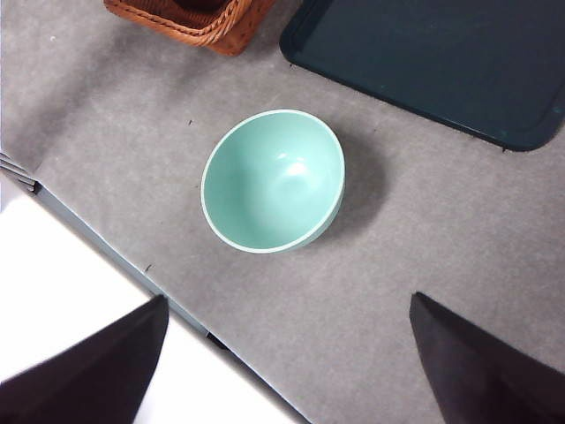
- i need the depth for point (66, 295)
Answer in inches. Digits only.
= 16.1
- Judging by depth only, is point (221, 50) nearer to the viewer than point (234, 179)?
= No.
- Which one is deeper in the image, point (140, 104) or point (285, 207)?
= point (140, 104)
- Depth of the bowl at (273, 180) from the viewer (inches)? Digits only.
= 14.4
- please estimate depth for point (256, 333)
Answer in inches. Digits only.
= 13.0
